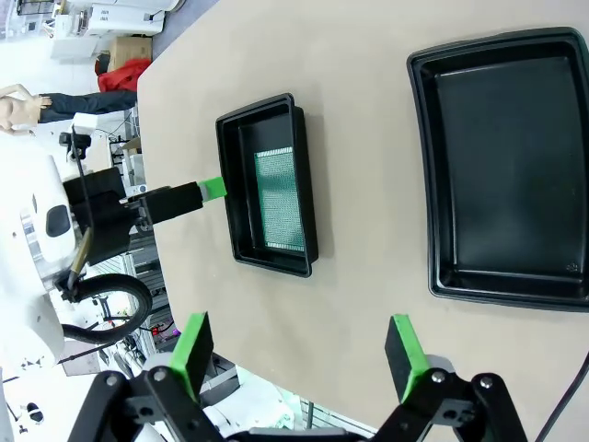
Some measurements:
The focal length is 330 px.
Report the depth value at pixel (503, 371).
approx. 233 mm
Distance between pixel (187, 403) and pixel (473, 17) please
approx. 297 mm
Find the depth of pixel (187, 403).
approx. 77 mm
For pixel (200, 143) and pixel (34, 308), how much farther from the camera is the first?
approx. 254 mm
Please tell me the depth of pixel (344, 46) as seen from the camera.
approx. 282 mm
